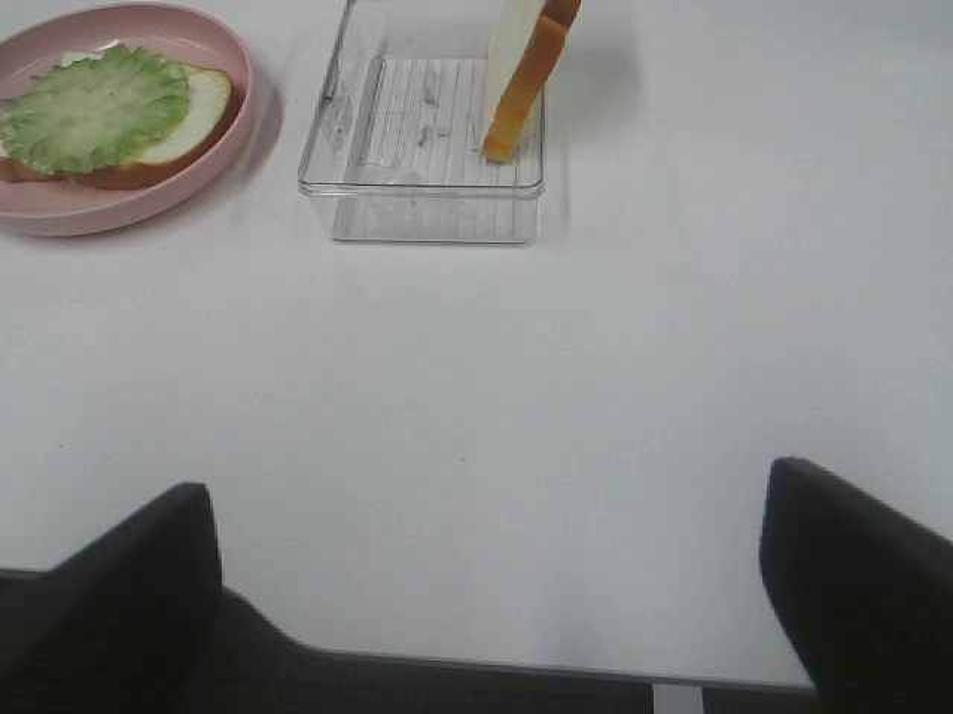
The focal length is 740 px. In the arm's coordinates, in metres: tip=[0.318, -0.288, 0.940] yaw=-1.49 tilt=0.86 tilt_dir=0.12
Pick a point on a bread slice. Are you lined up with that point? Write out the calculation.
Bread slice: at (527, 40)
Going straight down, the gripper lands at: (489, 649)
Gap right in the image ≈ 0.025 m
Gap up in the image ≈ 0.286 m
Image right, in the arm's axes = (cos(yaw), sin(yaw)) = (cos(-1.49), sin(-1.49)) = (0.081, -0.997)
Image up, in the arm's axes = (-sin(yaw), cos(yaw)) = (0.997, 0.081)
Move = gap right × image right + gap up × image up = 0.025 × (0.081, -0.997) + 0.286 × (0.997, 0.081) = (0.287, -0.002) m
Goal = tip + move = (0.318, -0.288) + (0.287, -0.002) = (0.605, -0.290) m
Distance to move = √(0.287² + (-0.002)²) = 0.287 m
Lined up (within 0.02 m)? 0.287 ≥ 0.02, so no
